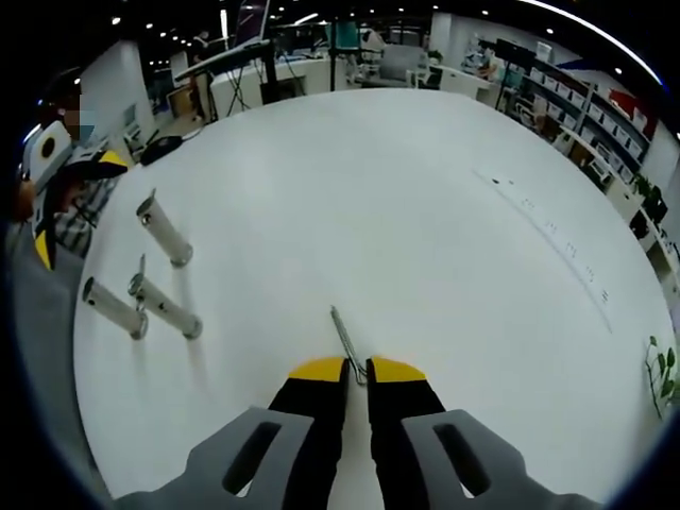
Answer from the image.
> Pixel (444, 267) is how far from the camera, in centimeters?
16.5 centimeters
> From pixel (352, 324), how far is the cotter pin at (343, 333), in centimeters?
0.8 centimeters
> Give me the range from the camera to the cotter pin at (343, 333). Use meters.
0.133 meters
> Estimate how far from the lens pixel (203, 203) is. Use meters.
0.206 meters
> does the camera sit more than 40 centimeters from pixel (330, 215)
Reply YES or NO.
NO
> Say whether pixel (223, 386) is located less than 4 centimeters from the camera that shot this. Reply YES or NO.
NO
